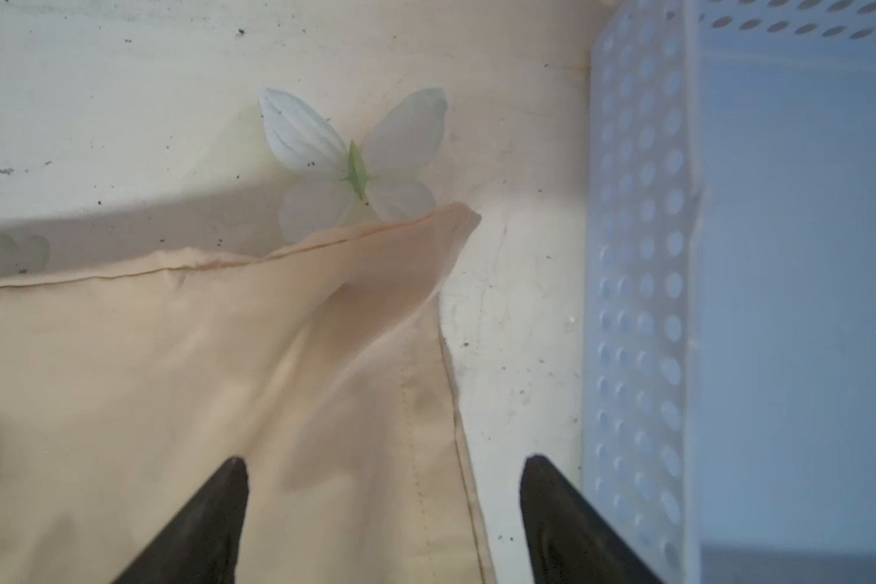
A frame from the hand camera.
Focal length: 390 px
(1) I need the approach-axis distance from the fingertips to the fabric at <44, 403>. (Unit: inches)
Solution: 3.3 inches
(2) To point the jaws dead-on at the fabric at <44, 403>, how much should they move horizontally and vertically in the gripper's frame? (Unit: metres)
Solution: 0.168 metres to the left, then 0.062 metres down
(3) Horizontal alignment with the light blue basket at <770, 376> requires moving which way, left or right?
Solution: right
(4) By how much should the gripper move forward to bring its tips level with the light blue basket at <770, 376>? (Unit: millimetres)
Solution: 95 millimetres
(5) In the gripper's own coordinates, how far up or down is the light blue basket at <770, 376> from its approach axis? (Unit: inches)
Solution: 2.4 inches down
